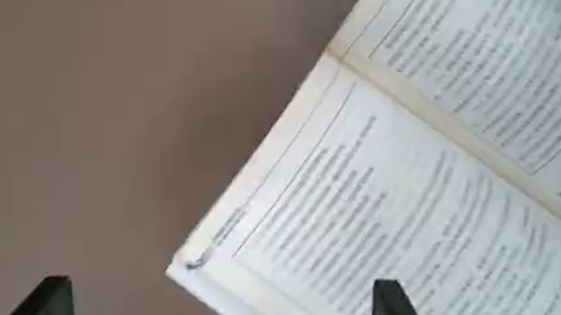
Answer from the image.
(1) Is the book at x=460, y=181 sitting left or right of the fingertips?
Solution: Right.
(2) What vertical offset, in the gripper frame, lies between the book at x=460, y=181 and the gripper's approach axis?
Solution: Up by 0.1 cm.
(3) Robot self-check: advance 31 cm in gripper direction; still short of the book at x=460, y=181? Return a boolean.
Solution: False
